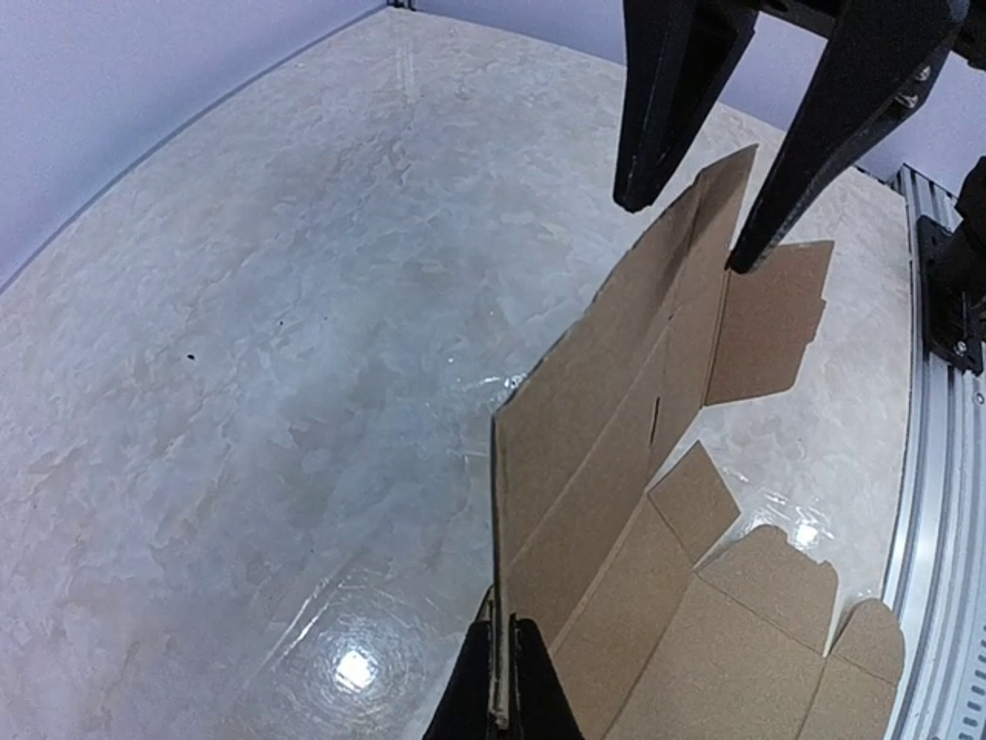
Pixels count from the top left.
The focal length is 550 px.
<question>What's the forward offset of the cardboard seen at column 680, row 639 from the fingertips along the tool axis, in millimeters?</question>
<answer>93</answer>
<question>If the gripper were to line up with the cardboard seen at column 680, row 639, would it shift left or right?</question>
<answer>right</answer>
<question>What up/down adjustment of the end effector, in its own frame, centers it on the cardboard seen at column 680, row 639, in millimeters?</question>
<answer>down by 138</answer>
